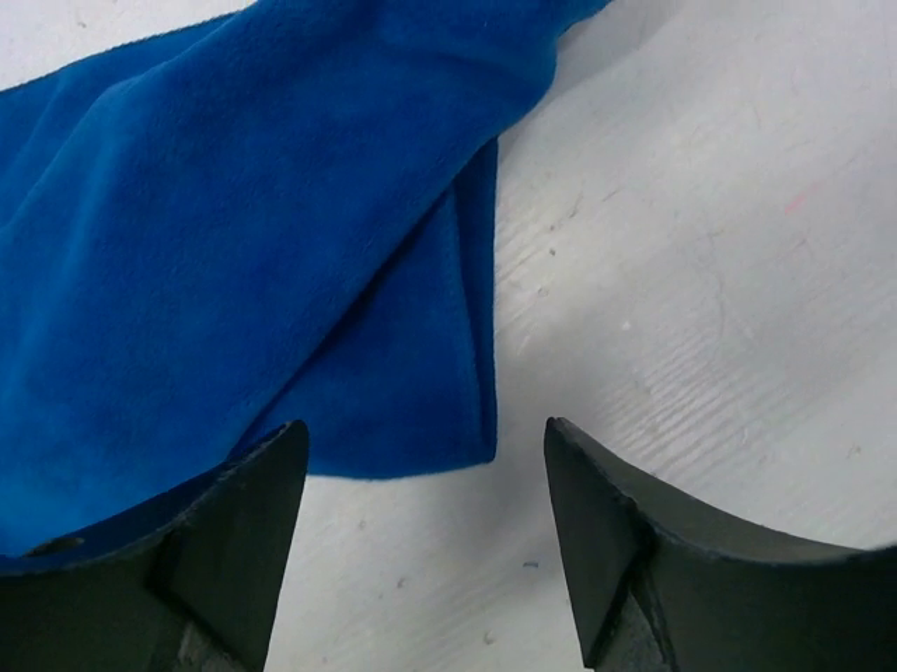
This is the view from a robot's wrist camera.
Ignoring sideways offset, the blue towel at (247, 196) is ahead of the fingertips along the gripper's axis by 6 centimetres.
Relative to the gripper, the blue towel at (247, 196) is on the left.
